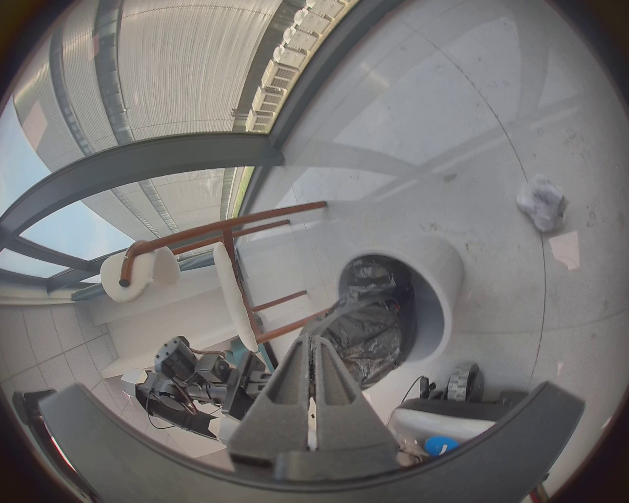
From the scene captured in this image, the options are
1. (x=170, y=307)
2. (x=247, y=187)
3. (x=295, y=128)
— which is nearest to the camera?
(x=295, y=128)

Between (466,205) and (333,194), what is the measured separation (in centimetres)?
43.2

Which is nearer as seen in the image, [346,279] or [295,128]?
[346,279]

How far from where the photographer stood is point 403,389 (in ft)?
1.716

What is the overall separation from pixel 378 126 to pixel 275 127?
544 mm

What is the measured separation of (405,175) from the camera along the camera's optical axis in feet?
1.261

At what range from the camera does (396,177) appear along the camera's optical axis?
0.405 metres

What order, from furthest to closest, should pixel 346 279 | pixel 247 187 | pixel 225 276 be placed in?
1. pixel 247 187
2. pixel 225 276
3. pixel 346 279

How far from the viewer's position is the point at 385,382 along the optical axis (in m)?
0.599

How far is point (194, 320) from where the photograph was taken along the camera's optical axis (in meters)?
2.241

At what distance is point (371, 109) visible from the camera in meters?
0.390

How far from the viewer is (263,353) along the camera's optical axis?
7.448 feet

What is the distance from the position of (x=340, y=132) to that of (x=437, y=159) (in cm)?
34.1

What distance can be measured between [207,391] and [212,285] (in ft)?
9.048

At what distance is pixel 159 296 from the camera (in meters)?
2.061

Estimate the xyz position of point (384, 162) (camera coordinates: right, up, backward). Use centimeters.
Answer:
(19.7, 24.9, -42.0)

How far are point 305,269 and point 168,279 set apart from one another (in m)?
0.662

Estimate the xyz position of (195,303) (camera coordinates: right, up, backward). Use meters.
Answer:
(-1.885, -0.819, -2.314)

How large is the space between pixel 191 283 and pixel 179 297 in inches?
11.92

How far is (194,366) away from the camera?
0.195 metres

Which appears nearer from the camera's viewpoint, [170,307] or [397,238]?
[397,238]

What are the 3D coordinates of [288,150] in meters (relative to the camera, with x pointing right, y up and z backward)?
(-0.127, 0.512, -0.777)

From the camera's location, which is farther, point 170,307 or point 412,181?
point 170,307
